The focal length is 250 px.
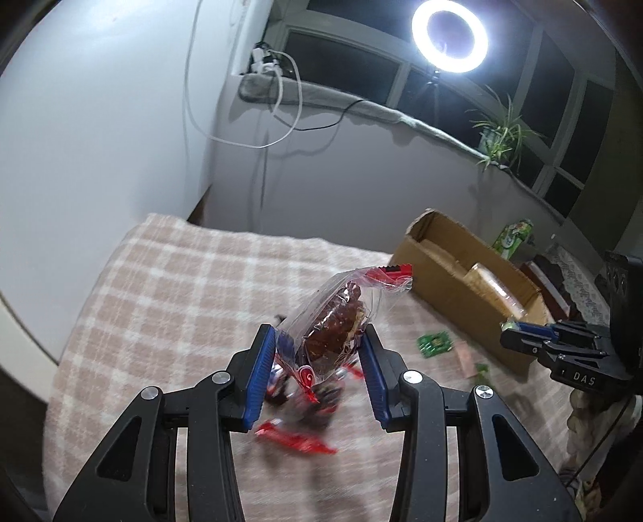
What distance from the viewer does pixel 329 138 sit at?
0.587 meters

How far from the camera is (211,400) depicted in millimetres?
63

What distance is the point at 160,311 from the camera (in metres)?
0.187

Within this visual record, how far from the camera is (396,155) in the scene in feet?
2.046

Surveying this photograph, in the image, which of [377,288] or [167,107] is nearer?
[377,288]

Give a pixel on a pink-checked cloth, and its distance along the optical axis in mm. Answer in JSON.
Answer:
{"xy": [168, 289], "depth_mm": 207}

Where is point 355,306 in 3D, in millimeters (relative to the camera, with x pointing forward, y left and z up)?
(108, -17, -18)

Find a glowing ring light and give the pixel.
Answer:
(449,36)

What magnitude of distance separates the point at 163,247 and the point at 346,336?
0.769ft

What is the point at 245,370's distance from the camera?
0.080 metres

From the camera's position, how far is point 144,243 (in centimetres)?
23.3

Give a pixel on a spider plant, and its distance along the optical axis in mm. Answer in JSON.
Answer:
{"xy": [498, 136], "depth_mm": 538}

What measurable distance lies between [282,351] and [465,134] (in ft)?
2.892

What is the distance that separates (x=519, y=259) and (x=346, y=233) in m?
0.758

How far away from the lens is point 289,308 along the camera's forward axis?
23.5cm

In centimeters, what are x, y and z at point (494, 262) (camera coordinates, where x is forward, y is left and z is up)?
(34.8, -30.6, 0.7)

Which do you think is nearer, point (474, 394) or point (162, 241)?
point (474, 394)

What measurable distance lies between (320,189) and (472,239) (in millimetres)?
448

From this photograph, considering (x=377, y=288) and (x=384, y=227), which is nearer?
(x=377, y=288)

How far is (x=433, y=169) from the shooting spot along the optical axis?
0.651 metres
